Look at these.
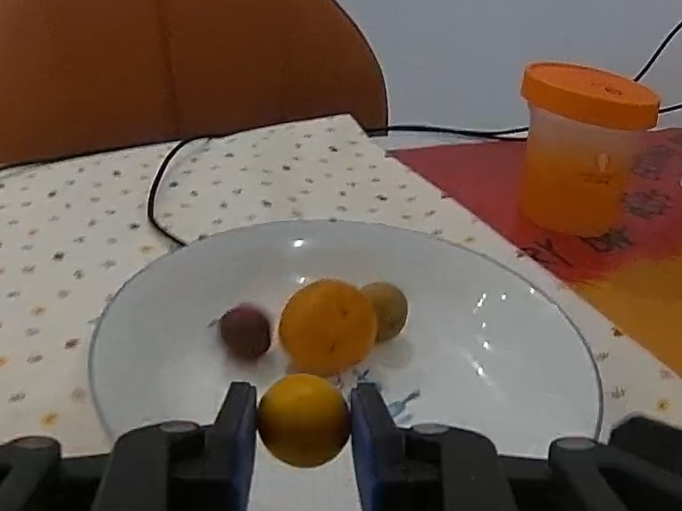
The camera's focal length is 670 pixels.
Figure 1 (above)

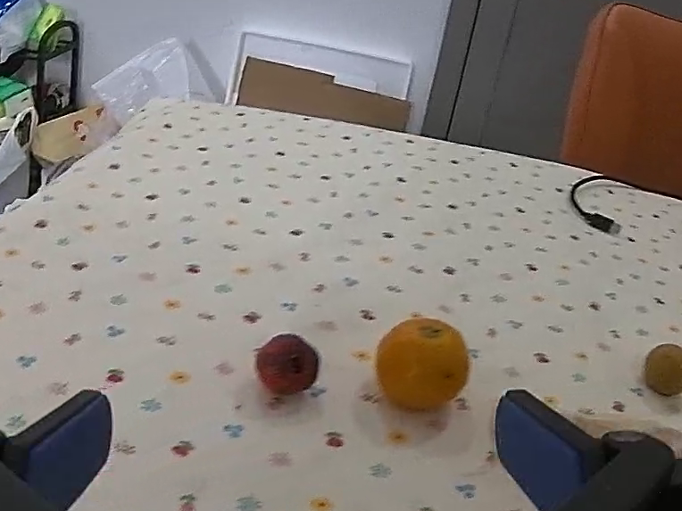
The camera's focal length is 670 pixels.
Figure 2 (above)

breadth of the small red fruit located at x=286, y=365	2.5 centimeters
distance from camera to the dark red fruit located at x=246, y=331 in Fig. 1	28.9 centimeters
